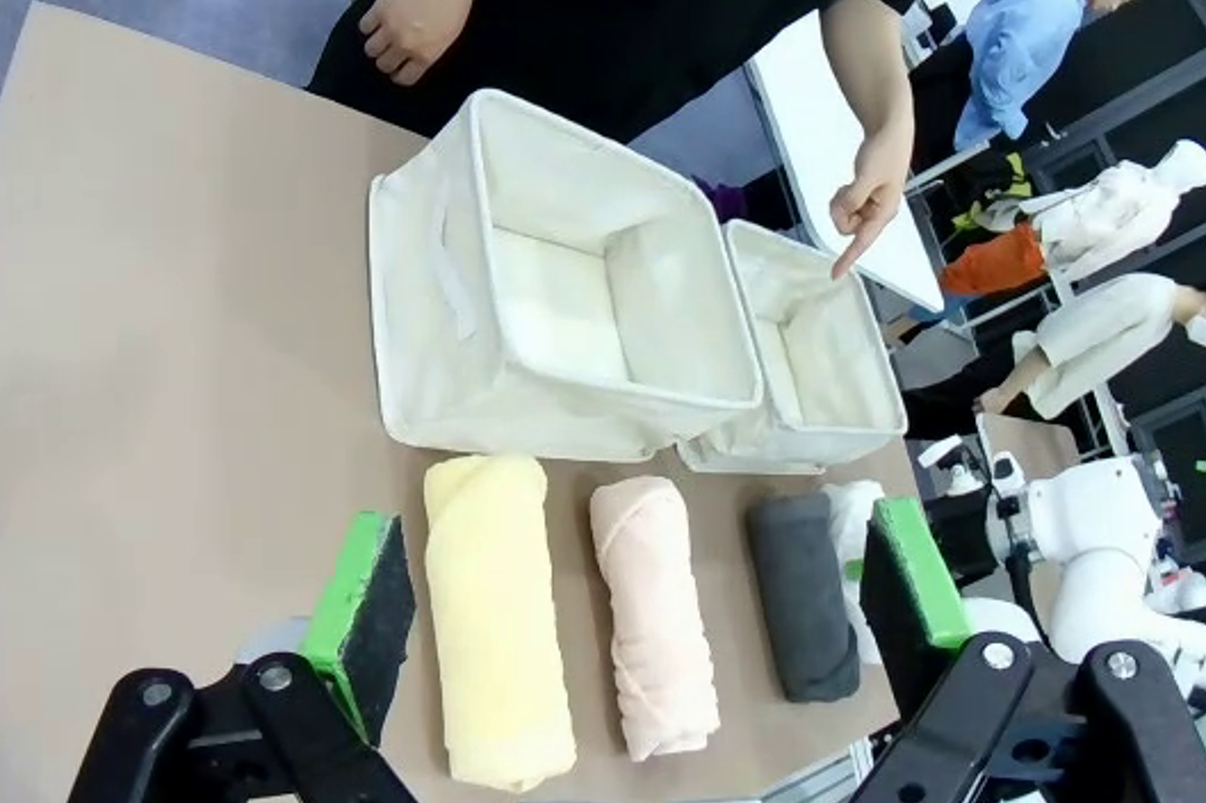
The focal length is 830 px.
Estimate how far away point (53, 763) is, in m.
0.289
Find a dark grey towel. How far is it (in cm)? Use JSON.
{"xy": [812, 637], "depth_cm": 70.8}
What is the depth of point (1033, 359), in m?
2.183
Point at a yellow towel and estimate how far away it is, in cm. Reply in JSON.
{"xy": [486, 562], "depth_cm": 48.9}
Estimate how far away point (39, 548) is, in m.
0.337
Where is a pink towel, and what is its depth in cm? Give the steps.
Location: (639, 516)
Opposite edges: (613, 623), (699, 610)
Size in the image = √((699 − 613)² + (623 − 610)²) = 87 px
True size ≈ 6.4 cm
Distance = focal length × true size ÷ size in the image = 830 × 6.4 ÷ 87 = 61.1 cm
